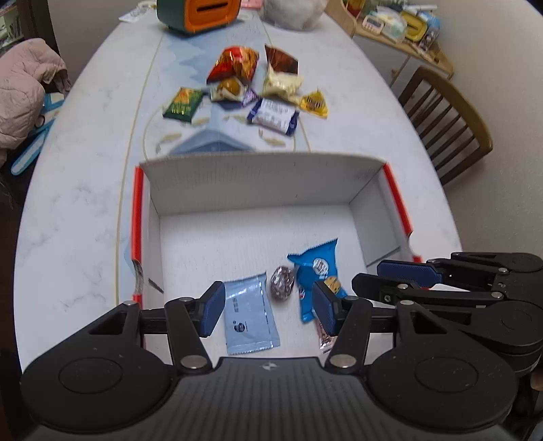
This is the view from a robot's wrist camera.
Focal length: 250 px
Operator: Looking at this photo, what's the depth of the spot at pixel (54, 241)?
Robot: Maybe 25.9 centimeters.
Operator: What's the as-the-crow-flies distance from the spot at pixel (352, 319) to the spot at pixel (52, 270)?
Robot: 36.0 centimeters or so.
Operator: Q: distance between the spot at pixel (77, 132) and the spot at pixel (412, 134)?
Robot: approx 69.7 centimeters
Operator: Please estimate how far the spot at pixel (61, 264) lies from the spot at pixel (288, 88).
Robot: 46.3 centimeters
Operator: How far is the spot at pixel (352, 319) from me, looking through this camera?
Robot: The spot at pixel (352, 319) sits about 8.4 centimeters away.
